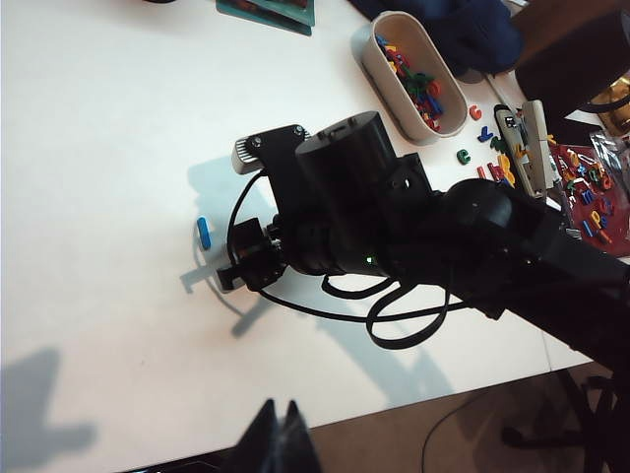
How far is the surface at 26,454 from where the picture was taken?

About 0.333 m

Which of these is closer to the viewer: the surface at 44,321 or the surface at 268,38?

The surface at 44,321

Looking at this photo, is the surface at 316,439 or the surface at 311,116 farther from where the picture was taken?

The surface at 316,439

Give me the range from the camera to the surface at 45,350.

About 0.357 m

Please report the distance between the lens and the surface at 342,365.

About 0.488 m

